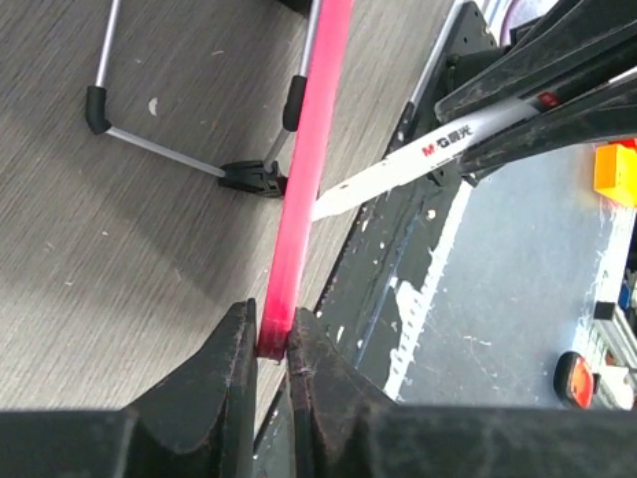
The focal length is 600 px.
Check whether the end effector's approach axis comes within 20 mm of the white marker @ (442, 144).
Nope.

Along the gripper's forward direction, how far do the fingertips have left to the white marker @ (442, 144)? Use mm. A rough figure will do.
51

